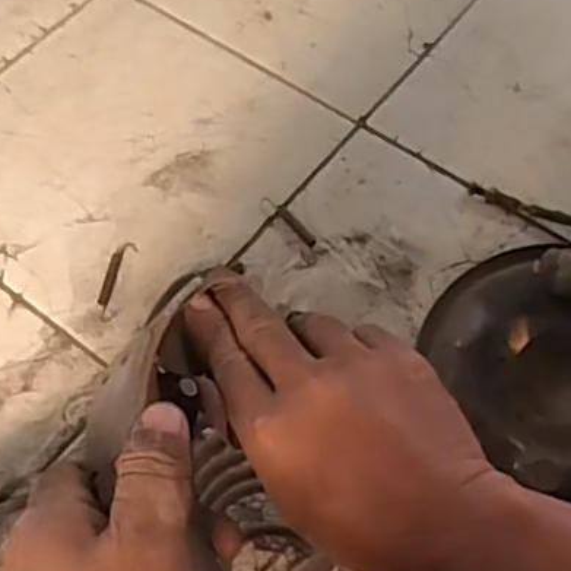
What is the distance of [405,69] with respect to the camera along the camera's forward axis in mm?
1004

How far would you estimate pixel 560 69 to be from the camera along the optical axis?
1023 mm

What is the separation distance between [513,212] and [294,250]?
0.784ft

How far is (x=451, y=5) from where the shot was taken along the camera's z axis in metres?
1.047

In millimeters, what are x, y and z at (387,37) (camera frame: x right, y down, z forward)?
(126, -305, 1029)

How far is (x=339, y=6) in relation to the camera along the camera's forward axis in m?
1.056

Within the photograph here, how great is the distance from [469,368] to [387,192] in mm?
244

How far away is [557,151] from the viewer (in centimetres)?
94.7

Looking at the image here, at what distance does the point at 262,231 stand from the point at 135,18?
0.354 m

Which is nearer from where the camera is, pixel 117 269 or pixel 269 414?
pixel 269 414

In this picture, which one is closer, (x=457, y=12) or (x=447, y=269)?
(x=447, y=269)

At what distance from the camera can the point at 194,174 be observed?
0.938m

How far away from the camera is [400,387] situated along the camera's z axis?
1.053ft

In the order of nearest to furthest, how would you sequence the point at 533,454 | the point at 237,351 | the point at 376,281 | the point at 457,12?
the point at 237,351 < the point at 533,454 < the point at 376,281 < the point at 457,12

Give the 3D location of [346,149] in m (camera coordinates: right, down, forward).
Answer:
(0.070, -0.155, 0.954)

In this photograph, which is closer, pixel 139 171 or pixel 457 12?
pixel 139 171

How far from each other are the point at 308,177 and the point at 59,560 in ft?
2.359

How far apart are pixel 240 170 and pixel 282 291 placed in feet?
0.538

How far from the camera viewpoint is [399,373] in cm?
32.5

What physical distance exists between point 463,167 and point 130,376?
694 millimetres

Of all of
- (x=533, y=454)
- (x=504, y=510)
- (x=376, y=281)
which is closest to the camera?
(x=504, y=510)

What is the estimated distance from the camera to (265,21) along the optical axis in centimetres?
104.7

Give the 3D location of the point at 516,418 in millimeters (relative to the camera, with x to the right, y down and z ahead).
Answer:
(209, 120, 758)
